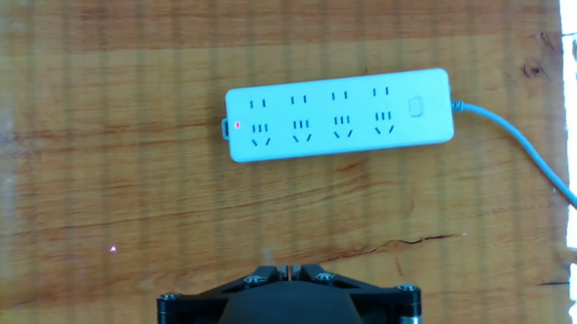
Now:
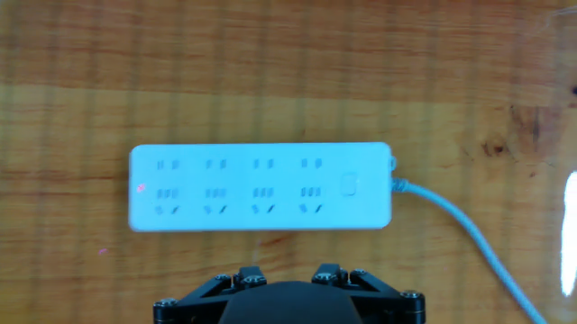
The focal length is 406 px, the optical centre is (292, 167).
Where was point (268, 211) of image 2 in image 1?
[348, 136]
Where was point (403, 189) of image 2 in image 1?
[460, 109]
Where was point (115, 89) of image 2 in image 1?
[199, 47]
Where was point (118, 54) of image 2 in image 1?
[199, 17]
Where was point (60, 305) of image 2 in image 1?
[168, 240]
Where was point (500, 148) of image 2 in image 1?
[537, 70]
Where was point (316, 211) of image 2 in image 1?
[389, 131]
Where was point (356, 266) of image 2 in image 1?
[424, 182]
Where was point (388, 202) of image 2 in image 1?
[450, 119]
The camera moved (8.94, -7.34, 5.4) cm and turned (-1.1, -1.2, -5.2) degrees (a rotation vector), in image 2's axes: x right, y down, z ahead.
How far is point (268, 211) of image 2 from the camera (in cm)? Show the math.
Same point in image 1: (348, 136)
Lens distortion: small
Without the rotation = (348, 136) rotated by (1.1, 1.2, 5.2) degrees = (360, 134)
Parallax in x = 360 - 268 = 92 px
Pixels from centre = 360 - 292 = 68 px
Depth = (focal length · move right - pixels from centre · move ahead) / parallax = (406 · 8.94 - 68 · 5.4) / 92 = (3629.64 - 367.2) / 92 = 3262.44 / 92 = 35.5 cm
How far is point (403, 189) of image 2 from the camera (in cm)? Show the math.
Same point in image 1: (460, 109)
Lens distortion: small
Without the rotation = (460, 109) rotated by (1.1, 1.2, 5.2) degrees = (475, 117)
Parallax in x = 475 - 403 = 72 px
Pixels from centre = 475 - 292 = 183 px
Depth = (focal length · move right - pixels from centre · move ahead) / parallax = (406 · 8.94 - 183 · 5.4) / 72 = (3629.64 - 988.2) / 72 = 2641.44 / 72 = 36.7 cm
